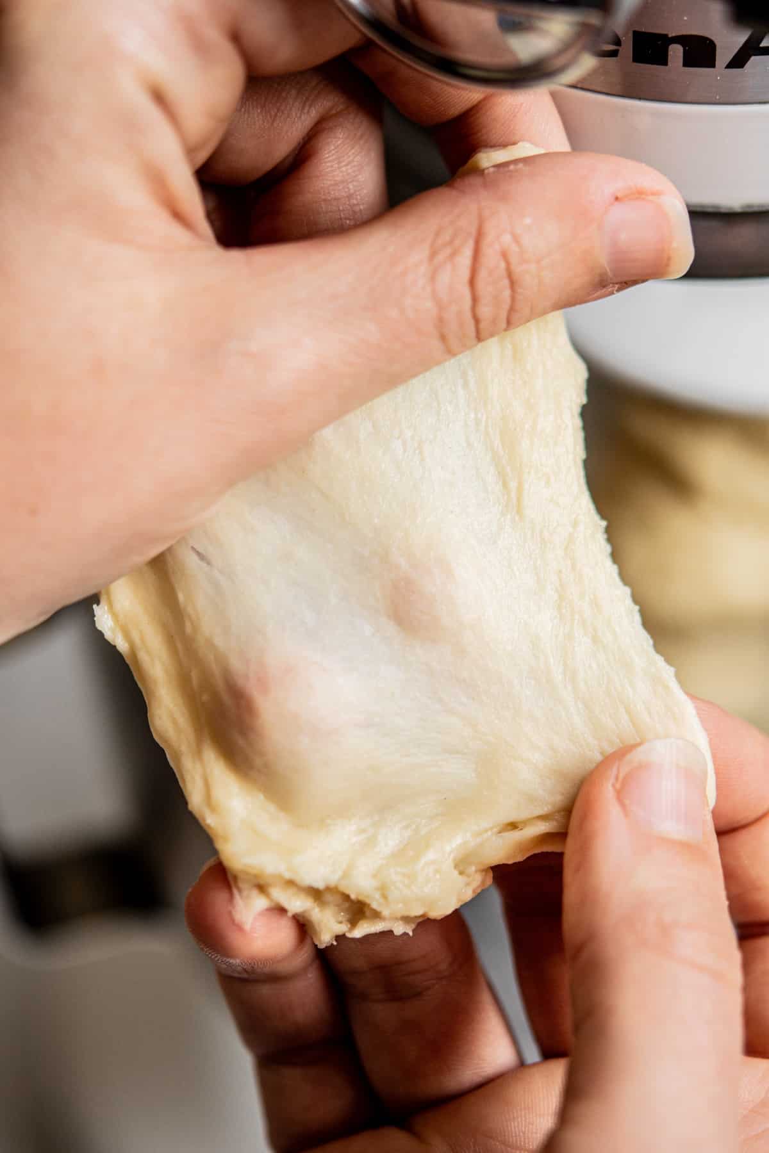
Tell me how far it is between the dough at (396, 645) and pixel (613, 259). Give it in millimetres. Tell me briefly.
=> It's about 55 mm.
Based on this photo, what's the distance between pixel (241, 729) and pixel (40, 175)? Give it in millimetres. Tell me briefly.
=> I get 71 mm.
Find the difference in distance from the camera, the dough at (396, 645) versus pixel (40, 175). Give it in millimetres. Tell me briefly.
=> Something like 41 mm.
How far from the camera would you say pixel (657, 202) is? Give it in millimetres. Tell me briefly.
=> Approximately 207 mm.
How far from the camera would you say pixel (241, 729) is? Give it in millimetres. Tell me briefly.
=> Close to 220 mm.
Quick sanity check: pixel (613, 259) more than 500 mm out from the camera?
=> no
